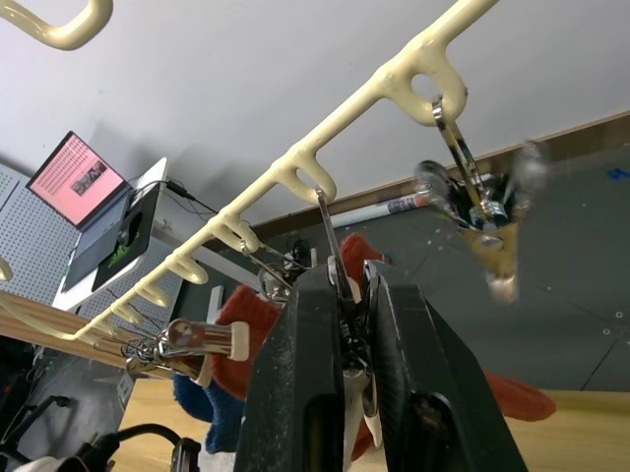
distance camera the spot at pixel [95, 232]
Measure in m. I'd say 1.130 m.
How much farther from the viewer is the spot at pixel [83, 246] than the spot at pixel [371, 336], in m? Around 1.062 m, I think.
Along the viewing direction, how far away is the spot at pixel [434, 316], in m? About 0.075 m.
Give an estimate of the distance between the spot at pixel [378, 338] and the spot at pixel [95, 232]. Measure in m. About 1.246 m, straight-line.
How far does the camera sit from the spot at pixel [378, 338], in m? About 0.078 m from the camera.
